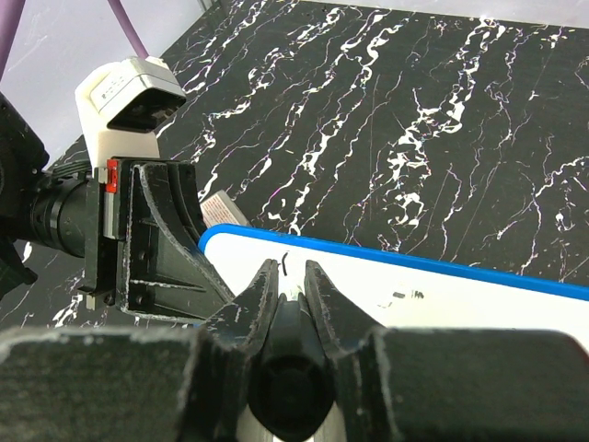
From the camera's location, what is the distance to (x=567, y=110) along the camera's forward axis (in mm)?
392

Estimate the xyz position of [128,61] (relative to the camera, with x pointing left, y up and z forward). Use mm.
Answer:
(100, 96, 210)

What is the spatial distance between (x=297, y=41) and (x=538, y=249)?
0.459 meters

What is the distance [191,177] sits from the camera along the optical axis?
10.40 inches

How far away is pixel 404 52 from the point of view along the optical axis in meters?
0.502

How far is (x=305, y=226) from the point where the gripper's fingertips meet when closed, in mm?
250

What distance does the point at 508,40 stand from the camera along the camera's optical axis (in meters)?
0.465

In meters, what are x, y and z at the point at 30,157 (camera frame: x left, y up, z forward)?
(0.178, 0.045, 0.237)

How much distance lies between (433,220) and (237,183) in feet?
0.774

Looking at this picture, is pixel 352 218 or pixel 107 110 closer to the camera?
pixel 107 110

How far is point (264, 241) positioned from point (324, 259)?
0.039m

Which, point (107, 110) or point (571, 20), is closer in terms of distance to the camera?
point (107, 110)

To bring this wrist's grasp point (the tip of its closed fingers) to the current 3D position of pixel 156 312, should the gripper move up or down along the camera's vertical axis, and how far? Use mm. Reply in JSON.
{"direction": "down", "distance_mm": 38}

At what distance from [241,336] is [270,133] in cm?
43.5

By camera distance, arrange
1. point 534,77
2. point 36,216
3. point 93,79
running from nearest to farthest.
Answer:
point 93,79, point 36,216, point 534,77

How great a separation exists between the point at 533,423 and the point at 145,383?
33 mm

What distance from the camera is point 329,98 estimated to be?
1.613 ft

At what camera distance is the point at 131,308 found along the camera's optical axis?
0.764 ft

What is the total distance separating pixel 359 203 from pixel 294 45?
325 mm

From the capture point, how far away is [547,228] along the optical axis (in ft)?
1.092

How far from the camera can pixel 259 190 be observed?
44.0cm

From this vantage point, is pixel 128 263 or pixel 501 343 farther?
pixel 128 263

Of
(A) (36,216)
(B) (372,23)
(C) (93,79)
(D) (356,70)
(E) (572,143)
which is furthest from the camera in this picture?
(B) (372,23)

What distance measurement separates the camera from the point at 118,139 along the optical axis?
0.749 ft

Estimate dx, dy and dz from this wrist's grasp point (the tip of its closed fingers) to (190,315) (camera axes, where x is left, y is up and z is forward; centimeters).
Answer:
(6.9, -4.0, 8.6)

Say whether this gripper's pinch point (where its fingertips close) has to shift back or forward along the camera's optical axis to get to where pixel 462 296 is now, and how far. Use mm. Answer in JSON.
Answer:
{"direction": "forward", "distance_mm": 35}

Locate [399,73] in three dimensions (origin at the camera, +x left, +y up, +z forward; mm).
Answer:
(-137, 204, 482)
